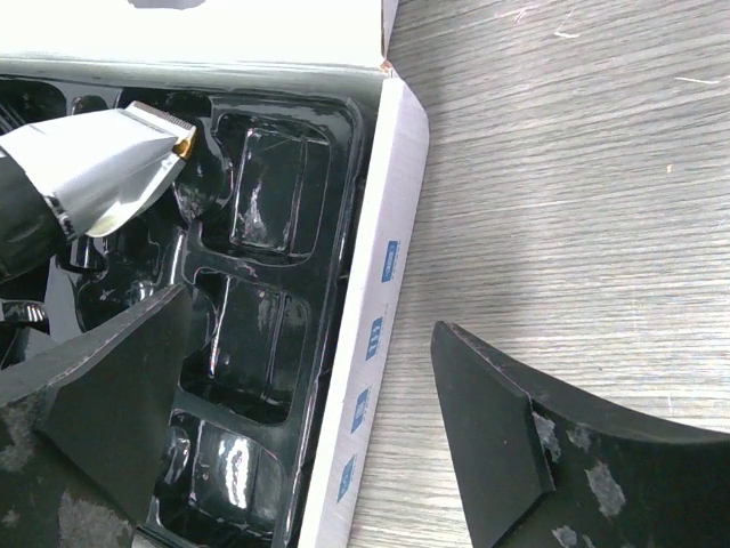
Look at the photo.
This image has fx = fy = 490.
[request] To avoid the black tray at pixel (244, 234), does the gripper go right or left?
[reply] right
[request] in the photo, does the white cardboard box at pixel (284, 45) have to go down or up to get to the black tray at pixel (244, 234)?
[reply] down
